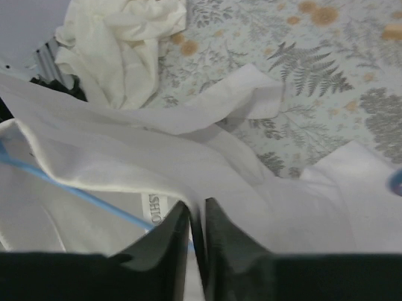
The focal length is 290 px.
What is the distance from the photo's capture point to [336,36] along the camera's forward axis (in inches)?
20.74

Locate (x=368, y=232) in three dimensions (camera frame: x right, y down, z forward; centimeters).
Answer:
(22.4, 11.0, 38.3)

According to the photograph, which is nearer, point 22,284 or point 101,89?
point 22,284

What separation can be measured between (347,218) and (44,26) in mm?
791

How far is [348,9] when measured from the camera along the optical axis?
21.25 inches

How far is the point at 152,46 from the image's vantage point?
593mm

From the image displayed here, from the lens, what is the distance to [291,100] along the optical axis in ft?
1.66

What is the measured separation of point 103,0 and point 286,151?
463 millimetres

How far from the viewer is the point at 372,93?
18.49 inches

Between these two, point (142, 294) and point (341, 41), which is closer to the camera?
point (142, 294)

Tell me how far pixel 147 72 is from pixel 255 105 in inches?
9.12

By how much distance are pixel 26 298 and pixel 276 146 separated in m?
0.47

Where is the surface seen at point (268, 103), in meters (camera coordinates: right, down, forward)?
(0.116, -0.081, 0.511)

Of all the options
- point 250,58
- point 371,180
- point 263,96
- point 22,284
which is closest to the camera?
point 22,284

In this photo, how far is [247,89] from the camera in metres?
0.50

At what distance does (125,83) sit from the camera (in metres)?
0.59

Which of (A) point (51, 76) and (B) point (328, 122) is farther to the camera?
(A) point (51, 76)

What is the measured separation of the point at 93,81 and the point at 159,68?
138 millimetres

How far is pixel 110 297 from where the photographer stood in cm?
3.1

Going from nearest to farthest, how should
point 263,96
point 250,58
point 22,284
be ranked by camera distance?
point 22,284
point 263,96
point 250,58

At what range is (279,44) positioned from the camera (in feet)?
1.82

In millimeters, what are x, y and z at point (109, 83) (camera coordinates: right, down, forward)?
(-185, -136, 592)

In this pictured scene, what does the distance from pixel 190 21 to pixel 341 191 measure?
1.529 ft
